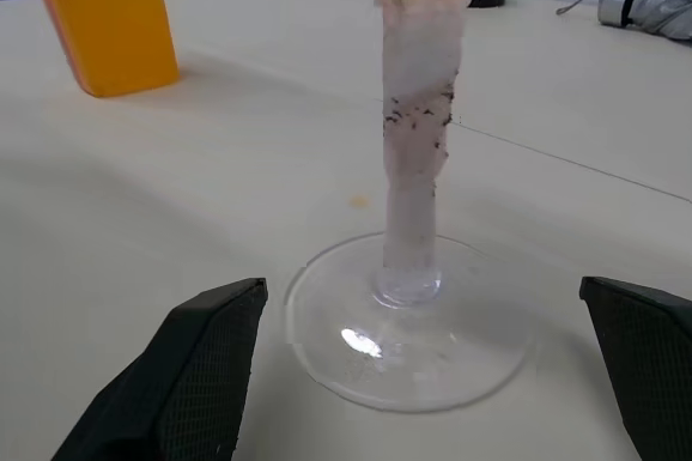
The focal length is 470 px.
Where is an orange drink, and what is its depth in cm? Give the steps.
Position in the image: (113, 28)
Edge pixels: (61, 40), (167, 17)
Size in pixels = √((167 - 61)² + (40 - 17)²) = 108 px
Physical size ≈ 5.8 cm
Depth = focal length × physical size / size in pixels = 470 × 5.8 / 108 = 25.2 cm
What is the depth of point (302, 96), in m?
0.271
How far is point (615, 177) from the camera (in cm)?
19.6
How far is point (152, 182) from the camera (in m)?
0.189
